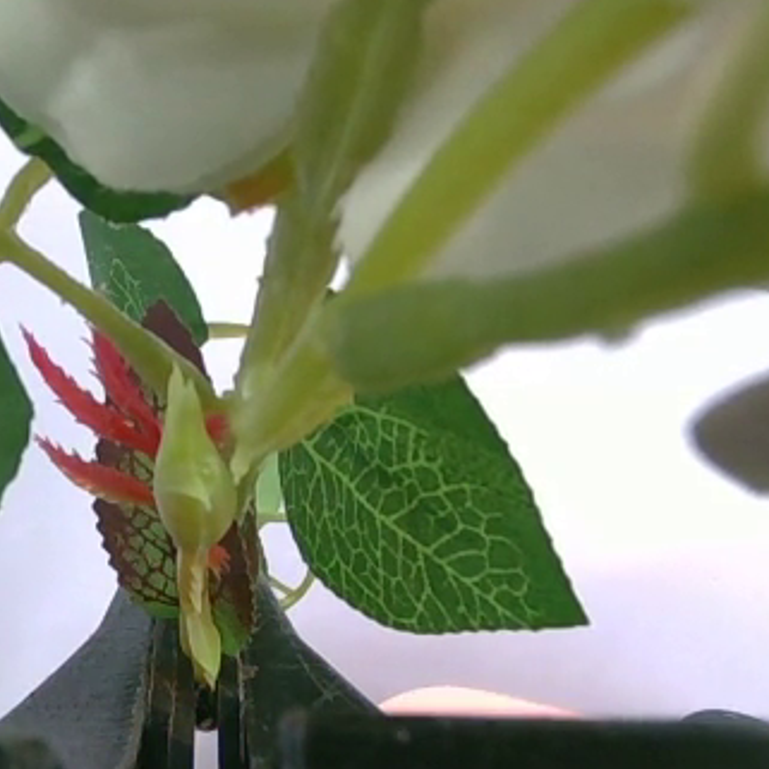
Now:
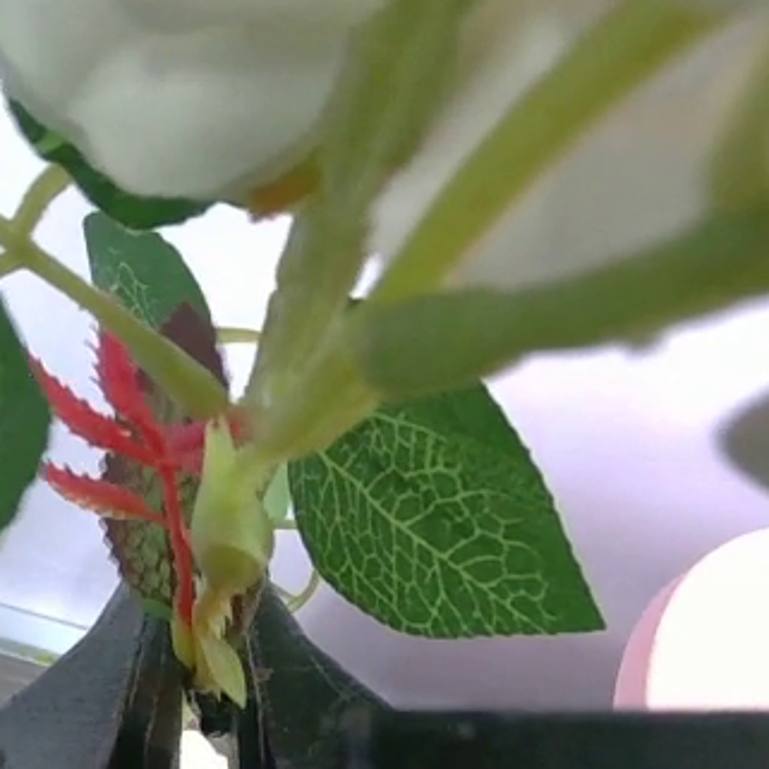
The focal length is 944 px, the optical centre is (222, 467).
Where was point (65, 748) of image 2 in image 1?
on the gripper
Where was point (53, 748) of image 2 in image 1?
on the gripper
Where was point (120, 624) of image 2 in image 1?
on the gripper
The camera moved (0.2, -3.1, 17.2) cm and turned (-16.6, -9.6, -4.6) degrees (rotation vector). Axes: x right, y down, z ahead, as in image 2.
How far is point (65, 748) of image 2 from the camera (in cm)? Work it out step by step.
Match in image 1: it moves with the camera, so can't triangulate
Estimated depth ≈ 7.7 cm
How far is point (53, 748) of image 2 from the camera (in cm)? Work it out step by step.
Match in image 1: it moves with the camera, so can't triangulate
Estimated depth ≈ 7.7 cm
